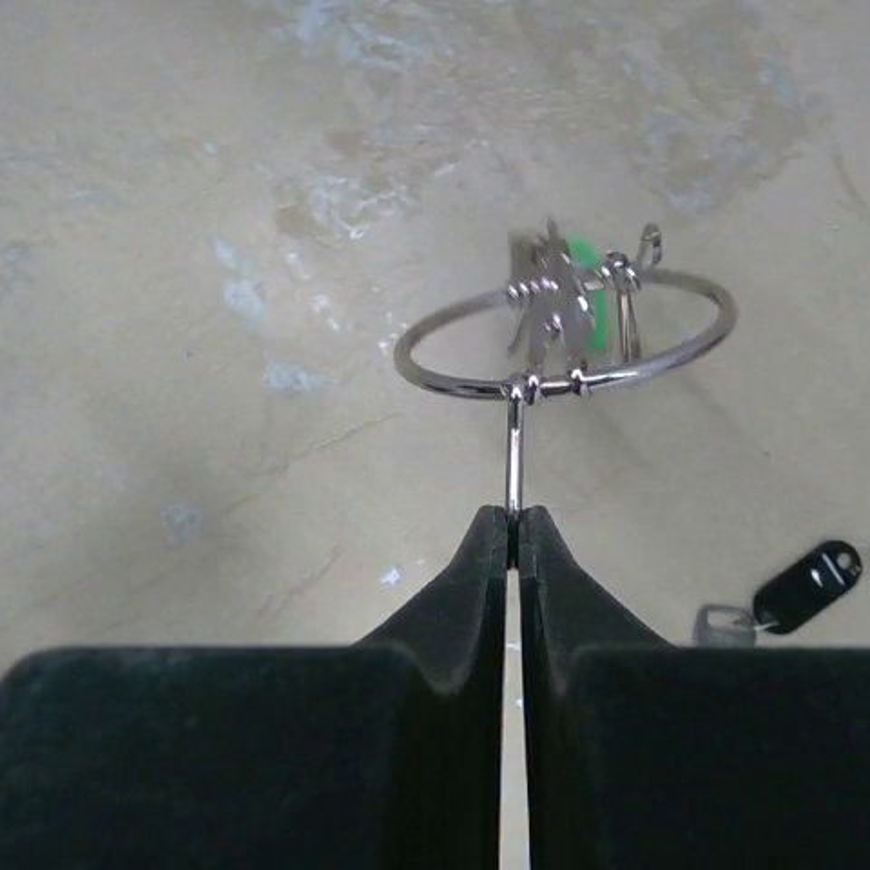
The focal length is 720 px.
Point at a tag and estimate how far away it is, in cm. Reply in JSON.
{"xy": [823, 575], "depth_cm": 28.3}
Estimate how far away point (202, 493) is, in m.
0.277
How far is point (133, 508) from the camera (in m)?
0.277
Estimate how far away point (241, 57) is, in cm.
28.0
